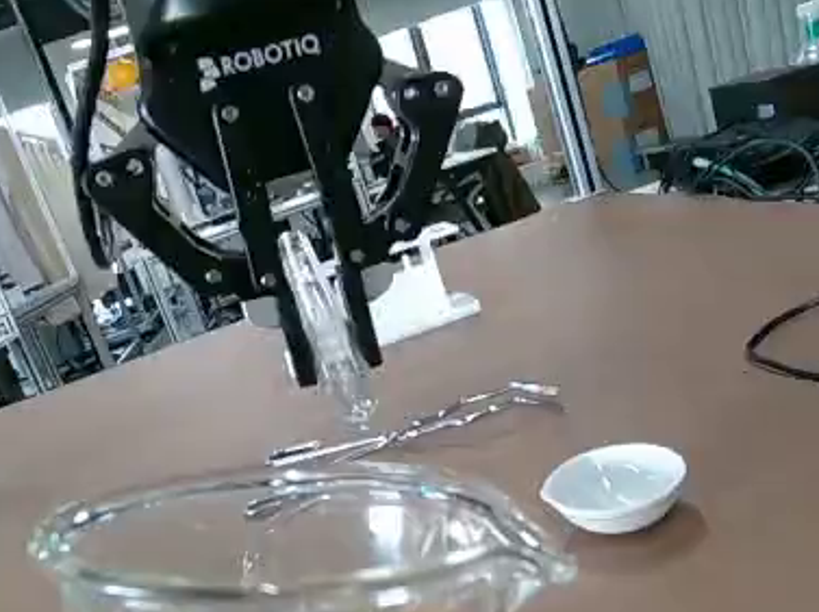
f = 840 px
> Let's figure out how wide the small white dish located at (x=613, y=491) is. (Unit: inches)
approx. 2.6 inches
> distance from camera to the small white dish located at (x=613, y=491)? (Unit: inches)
approx. 15.9 inches
